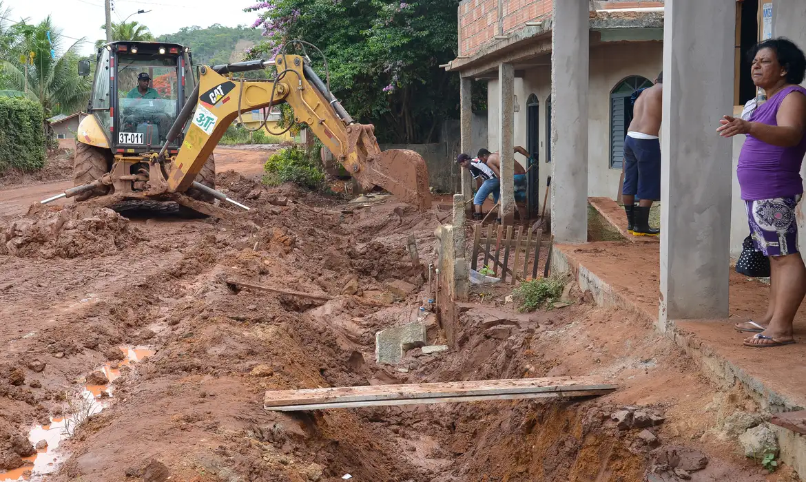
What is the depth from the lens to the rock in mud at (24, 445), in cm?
483.2
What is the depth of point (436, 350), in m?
8.414
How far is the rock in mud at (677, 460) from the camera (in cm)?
382.8
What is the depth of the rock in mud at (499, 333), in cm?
736.3
